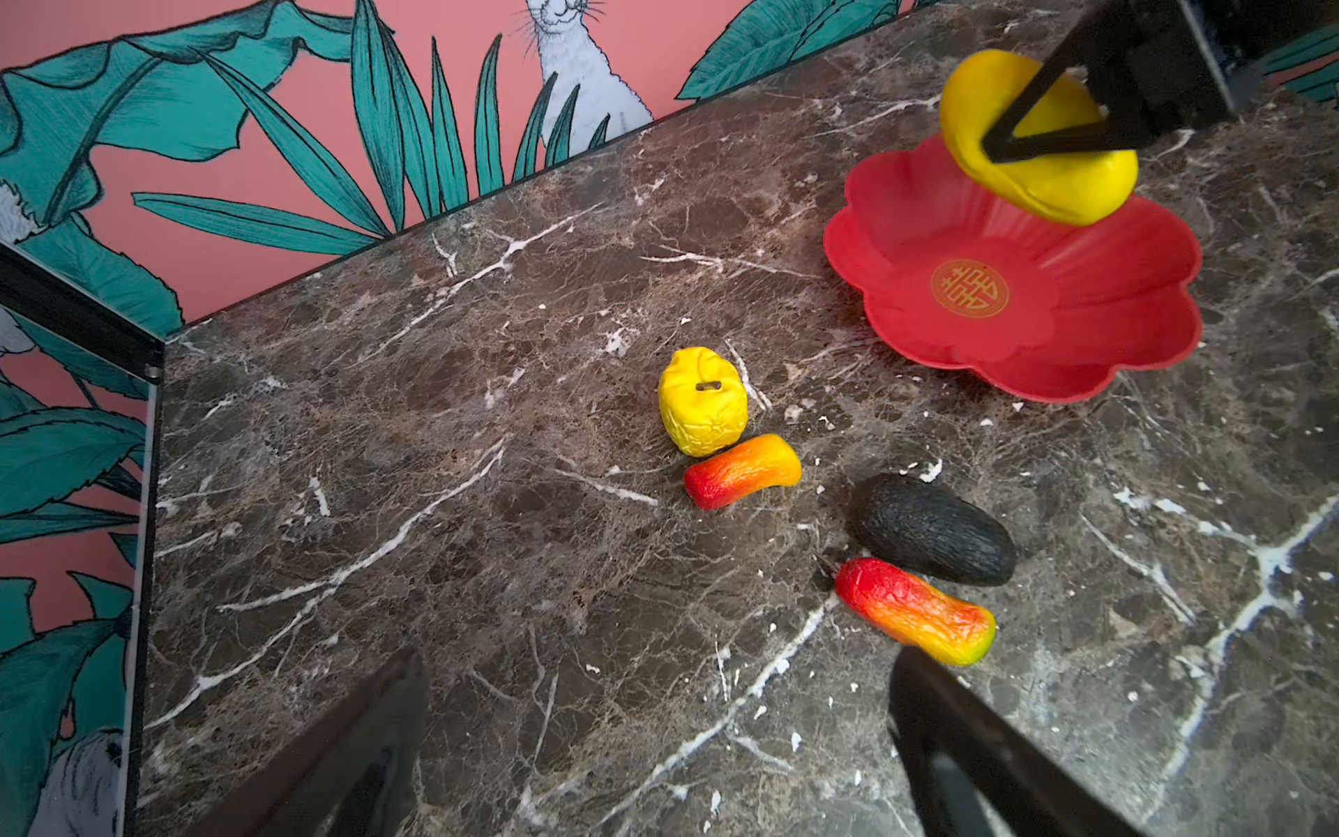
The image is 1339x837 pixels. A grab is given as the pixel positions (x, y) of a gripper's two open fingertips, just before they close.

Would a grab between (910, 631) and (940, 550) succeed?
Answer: No

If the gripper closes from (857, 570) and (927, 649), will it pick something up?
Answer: No

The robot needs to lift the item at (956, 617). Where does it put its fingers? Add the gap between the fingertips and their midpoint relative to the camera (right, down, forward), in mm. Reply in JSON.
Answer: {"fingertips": [[888, 662], [913, 568]], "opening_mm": 56, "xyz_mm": [150, 120, 289]}

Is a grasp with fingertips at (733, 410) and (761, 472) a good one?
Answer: No

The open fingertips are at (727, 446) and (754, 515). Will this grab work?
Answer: Yes

